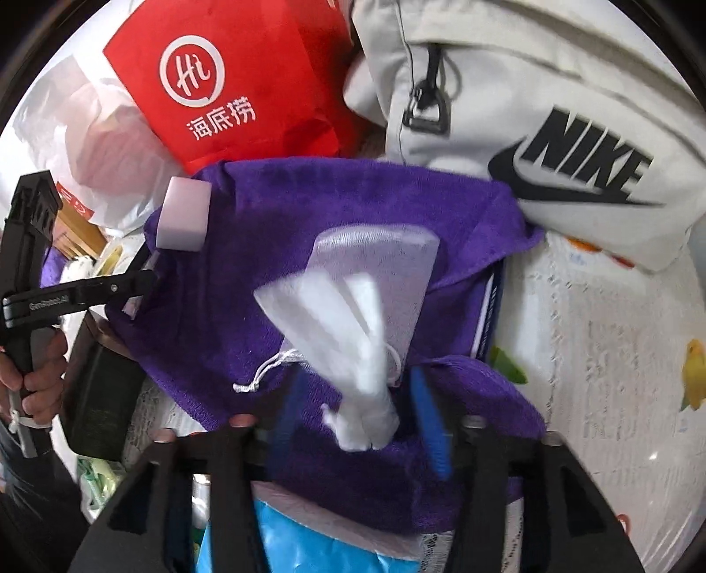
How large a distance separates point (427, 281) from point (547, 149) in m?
0.113

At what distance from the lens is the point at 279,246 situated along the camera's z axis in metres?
0.211

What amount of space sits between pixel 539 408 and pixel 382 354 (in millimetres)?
97

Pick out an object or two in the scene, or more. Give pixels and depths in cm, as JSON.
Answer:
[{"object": "pouch", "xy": [403, 280], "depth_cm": 15.6}, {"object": "towel", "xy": [265, 247], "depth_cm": 21.5}, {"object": "foam block", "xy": [183, 214], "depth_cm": 21.0}]

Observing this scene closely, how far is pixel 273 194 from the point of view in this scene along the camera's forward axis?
23.7 centimetres

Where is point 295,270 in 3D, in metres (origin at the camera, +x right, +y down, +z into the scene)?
(-0.046, -0.022, 0.194)

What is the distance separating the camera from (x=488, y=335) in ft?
0.391

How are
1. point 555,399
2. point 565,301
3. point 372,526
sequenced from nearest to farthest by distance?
1. point 372,526
2. point 555,399
3. point 565,301

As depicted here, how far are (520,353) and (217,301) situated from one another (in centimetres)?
21.8

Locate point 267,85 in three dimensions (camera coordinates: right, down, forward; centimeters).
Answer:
(-7.6, -18.0, 16.5)

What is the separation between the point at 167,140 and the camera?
0.751 ft

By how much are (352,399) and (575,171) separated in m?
0.182

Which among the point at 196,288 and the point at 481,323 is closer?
the point at 481,323

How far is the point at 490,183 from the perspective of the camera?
0.501 ft

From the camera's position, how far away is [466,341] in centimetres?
12.8

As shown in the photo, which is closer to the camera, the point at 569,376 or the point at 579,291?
the point at 569,376

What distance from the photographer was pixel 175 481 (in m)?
0.050

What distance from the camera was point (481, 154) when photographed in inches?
5.65
